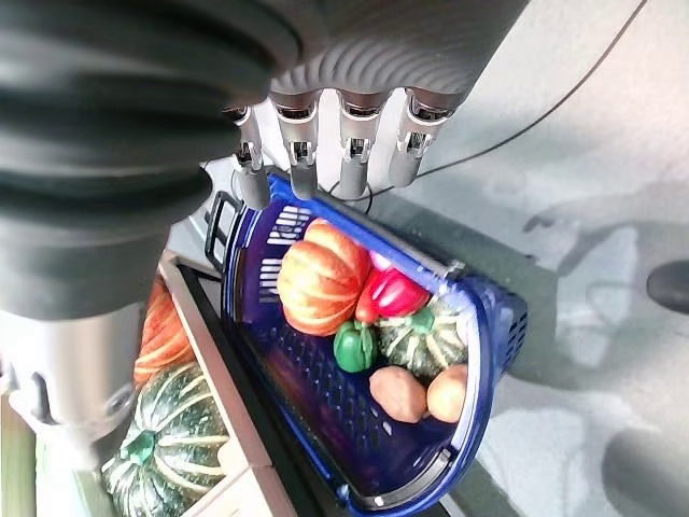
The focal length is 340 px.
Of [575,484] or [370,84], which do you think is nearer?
[370,84]

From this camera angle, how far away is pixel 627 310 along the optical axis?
0.51m

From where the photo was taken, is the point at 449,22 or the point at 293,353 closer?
the point at 449,22

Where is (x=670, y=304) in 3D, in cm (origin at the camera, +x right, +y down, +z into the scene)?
(45.9, 3.8, 45.6)

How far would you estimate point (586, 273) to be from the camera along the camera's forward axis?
1.777ft

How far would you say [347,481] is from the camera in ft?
1.35

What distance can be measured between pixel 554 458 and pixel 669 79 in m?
0.60

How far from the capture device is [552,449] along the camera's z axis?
584mm

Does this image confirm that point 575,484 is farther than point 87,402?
Yes

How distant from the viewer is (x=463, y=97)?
0.10 metres

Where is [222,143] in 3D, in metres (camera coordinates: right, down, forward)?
(-0.018, -0.023, 0.060)

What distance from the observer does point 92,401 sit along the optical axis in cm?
6.4

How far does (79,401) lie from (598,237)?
0.66 metres

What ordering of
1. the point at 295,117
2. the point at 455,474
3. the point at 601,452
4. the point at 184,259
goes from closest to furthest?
the point at 295,117
the point at 455,474
the point at 601,452
the point at 184,259

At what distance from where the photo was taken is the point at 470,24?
2.76 inches

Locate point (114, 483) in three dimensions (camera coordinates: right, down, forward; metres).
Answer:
(-0.283, 0.279, 0.469)

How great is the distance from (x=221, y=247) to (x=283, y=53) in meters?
0.65

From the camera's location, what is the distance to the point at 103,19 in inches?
1.43

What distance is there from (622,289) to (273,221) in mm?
548

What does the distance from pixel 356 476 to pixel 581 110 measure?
631 mm

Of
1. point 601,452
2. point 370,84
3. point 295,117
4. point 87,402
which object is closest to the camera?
point 87,402

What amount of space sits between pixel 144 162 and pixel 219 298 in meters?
0.65

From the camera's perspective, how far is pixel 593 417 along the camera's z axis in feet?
1.78
